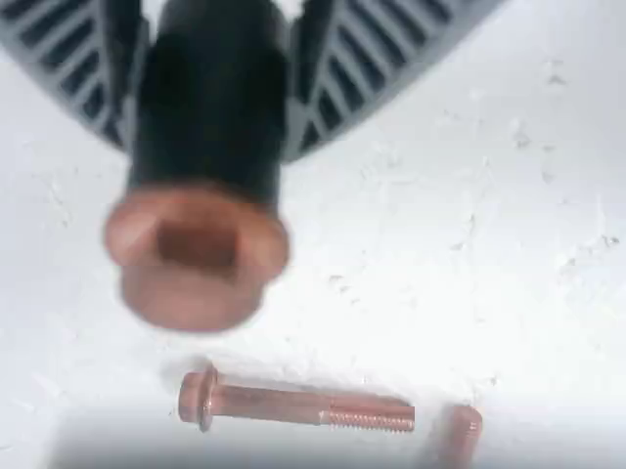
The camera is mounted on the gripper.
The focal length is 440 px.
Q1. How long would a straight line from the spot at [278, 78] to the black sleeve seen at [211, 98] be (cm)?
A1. 2.1 centimetres

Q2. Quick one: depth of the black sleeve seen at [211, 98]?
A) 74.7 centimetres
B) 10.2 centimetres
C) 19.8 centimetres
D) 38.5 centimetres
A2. B)

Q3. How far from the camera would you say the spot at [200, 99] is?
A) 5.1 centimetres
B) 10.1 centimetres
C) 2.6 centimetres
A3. B)

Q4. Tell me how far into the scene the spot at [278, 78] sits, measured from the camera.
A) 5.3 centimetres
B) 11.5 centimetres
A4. B)

